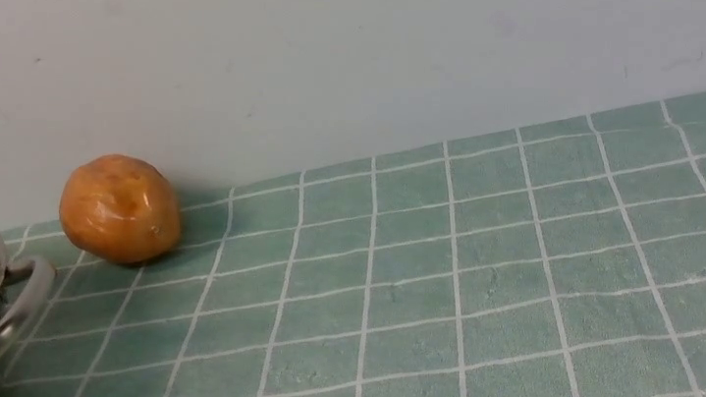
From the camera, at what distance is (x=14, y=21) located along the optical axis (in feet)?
1.778

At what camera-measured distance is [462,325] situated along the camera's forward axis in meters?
0.413

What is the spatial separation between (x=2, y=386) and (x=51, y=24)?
220mm

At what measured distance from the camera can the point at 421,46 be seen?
1.788 ft

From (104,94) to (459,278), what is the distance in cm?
26.1

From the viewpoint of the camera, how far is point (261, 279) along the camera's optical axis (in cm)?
49.0

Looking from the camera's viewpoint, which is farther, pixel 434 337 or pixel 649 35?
pixel 649 35

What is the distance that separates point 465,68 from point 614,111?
0.101m

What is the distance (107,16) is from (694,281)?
1.183 feet

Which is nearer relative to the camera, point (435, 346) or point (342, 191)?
point (435, 346)

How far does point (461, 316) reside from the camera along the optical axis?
0.419 metres

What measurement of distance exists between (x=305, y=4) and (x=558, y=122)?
17.6 centimetres

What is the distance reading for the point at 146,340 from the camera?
0.464 metres

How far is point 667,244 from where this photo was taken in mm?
433

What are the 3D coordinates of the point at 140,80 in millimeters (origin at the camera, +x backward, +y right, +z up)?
(-561, -130, 72)

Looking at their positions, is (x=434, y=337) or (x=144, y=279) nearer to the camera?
(x=434, y=337)

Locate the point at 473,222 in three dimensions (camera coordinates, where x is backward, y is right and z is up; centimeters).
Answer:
(-49.0, 6.7, -1.3)

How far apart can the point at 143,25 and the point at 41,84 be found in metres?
0.078

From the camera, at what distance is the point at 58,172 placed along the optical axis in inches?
23.55

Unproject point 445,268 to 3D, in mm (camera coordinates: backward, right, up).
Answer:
(-458, 48, -36)

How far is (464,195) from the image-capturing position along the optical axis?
519 mm
